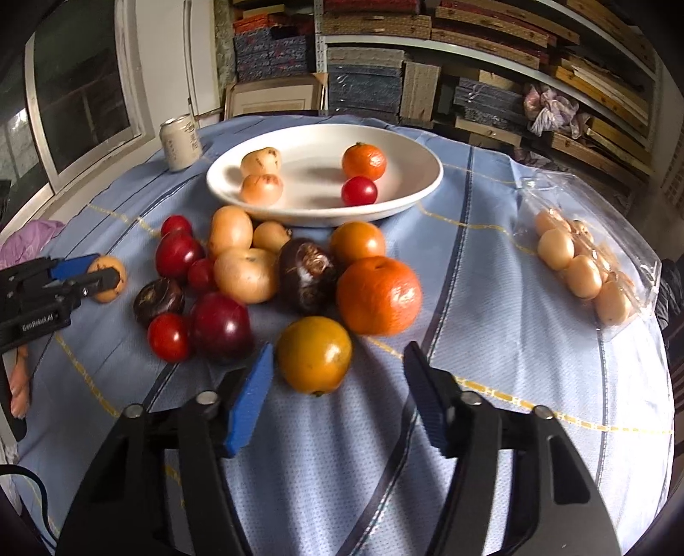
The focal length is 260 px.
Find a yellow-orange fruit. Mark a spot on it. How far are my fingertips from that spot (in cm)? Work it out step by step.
Where the fingertips would meet: pixel (339, 353), depth ≈ 12.9 cm
Yellow-orange fruit: pixel (314, 359), depth ≈ 11.5 cm
Ahead = object depth - fingertip depth = 11.5 - 12.9 = -1.4 cm
Right of the fingertips ≈ -1.1 cm
Down from the fingertips ≈ -0.1 cm
Total distance = √(ahead² + right² + down²) = √((-1.4)² + (-1.1)² + (-0.1)²) = 1.8 cm
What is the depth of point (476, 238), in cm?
21.8
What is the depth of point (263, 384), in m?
0.097
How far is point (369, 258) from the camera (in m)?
0.147
